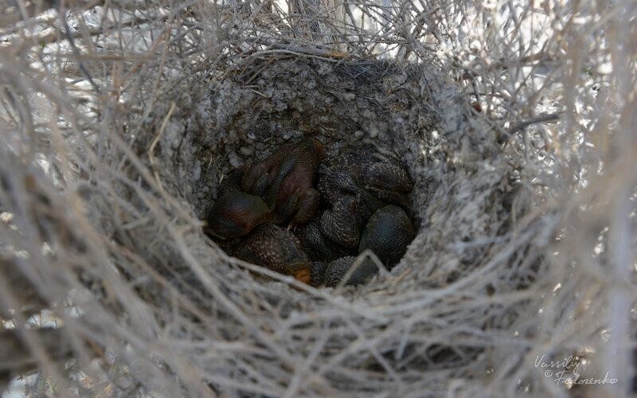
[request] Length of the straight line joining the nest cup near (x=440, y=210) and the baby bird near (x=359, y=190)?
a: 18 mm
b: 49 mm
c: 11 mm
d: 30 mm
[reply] b
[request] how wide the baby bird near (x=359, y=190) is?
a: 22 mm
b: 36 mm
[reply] b
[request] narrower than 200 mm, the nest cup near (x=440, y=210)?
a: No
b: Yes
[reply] b
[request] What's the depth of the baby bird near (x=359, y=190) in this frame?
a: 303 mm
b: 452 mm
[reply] a
